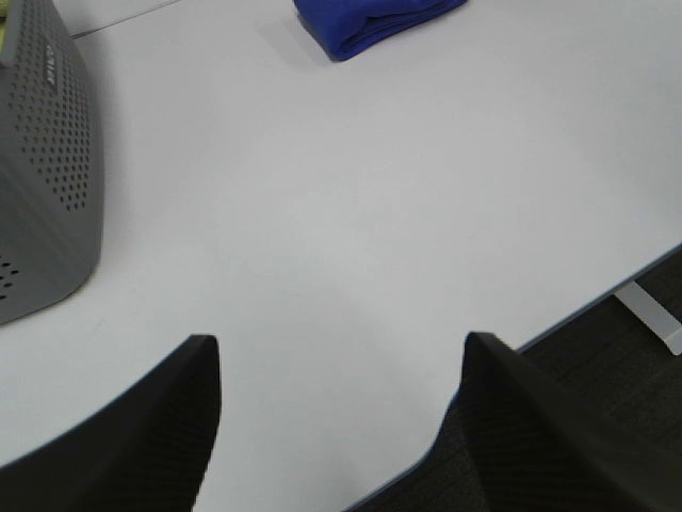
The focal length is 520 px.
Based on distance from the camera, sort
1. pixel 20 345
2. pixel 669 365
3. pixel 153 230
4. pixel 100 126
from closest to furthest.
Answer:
1. pixel 20 345
2. pixel 153 230
3. pixel 100 126
4. pixel 669 365

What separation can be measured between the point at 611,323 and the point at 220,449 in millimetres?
1058

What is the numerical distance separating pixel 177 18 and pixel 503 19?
0.379m

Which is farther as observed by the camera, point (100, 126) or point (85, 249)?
point (100, 126)

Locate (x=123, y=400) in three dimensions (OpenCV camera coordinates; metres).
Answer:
(-0.036, 0.028, 0.087)

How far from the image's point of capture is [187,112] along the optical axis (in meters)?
0.538

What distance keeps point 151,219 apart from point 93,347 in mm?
120

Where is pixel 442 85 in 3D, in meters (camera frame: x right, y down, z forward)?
(0.104, -0.147, 0.530)

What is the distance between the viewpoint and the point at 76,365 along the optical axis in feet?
1.271

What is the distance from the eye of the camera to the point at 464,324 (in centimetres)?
38.2

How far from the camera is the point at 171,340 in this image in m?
0.393

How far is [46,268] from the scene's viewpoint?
38.3 cm

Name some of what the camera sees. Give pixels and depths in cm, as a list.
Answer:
- basket (43, 181): 36.4 cm

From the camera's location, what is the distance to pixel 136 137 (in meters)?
0.524

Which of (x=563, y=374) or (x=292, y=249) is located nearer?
(x=292, y=249)

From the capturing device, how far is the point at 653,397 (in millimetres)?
1069

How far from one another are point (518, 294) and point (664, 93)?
0.270m

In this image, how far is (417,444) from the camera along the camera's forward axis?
33.7 cm
